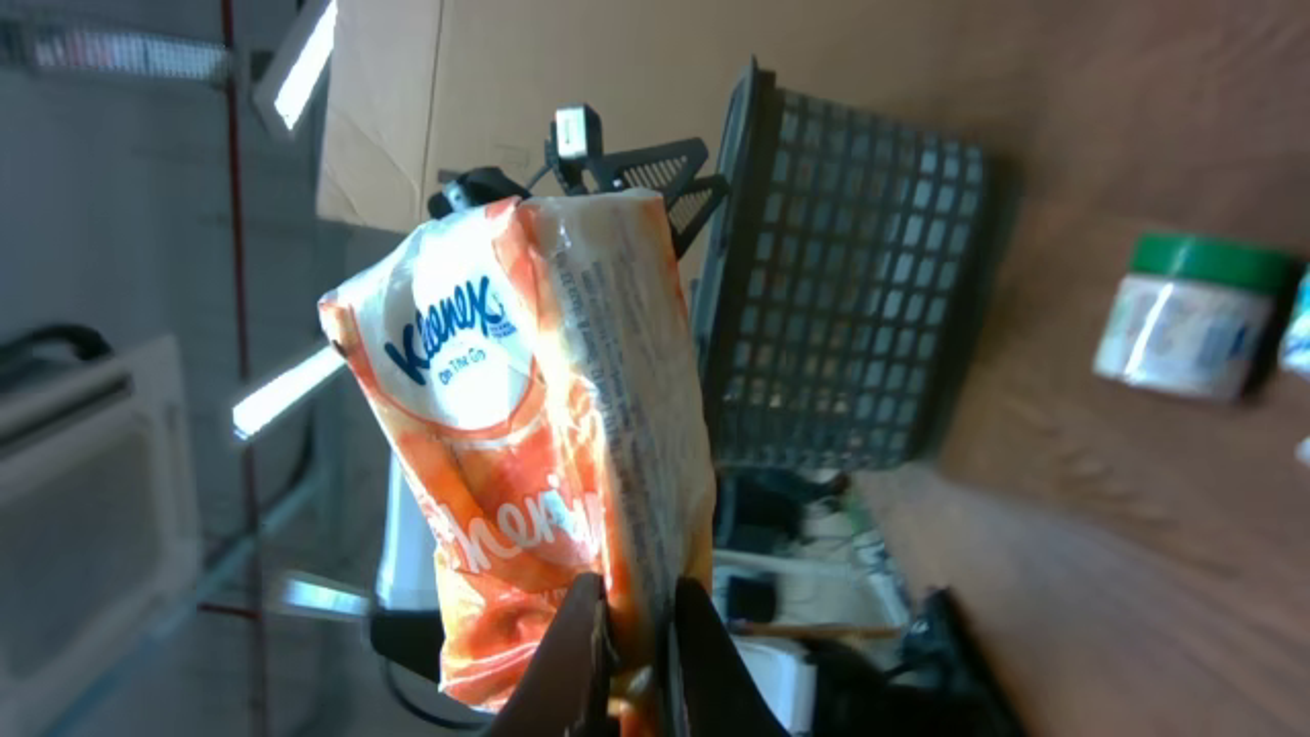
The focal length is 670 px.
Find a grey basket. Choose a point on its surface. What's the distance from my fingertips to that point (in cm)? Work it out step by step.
Where the fingertips would meet: at (647, 609), depth ≈ 9.5 cm
Grey basket: at (848, 222), depth ≈ 62.8 cm
Ahead = object depth - fingertip depth = 62.8 - 9.5 = 53.3 cm
Right of the fingertips ≈ 18.9 cm
Down from the fingertips ≈ -17.1 cm
Distance = √(ahead² + right² + down²) = √(53.3² + 18.9² + (-17.1)²) = 59.1 cm
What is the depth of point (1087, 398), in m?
0.485
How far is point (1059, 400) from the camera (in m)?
0.520
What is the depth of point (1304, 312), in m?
0.303
